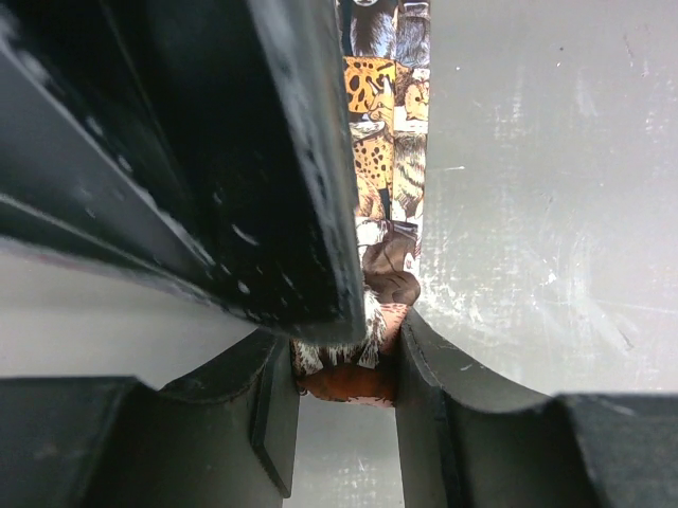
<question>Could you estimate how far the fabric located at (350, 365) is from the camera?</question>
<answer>4.7 inches from the camera.</answer>
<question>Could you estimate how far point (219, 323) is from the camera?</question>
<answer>6.0 inches from the camera.</answer>
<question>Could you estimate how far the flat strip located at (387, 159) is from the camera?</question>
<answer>5.0 inches from the camera.</answer>
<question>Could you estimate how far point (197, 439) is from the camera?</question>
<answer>2.0 inches from the camera.</answer>
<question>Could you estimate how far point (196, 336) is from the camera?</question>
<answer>6.0 inches from the camera.</answer>
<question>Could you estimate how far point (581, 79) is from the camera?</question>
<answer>5.7 inches from the camera.</answer>
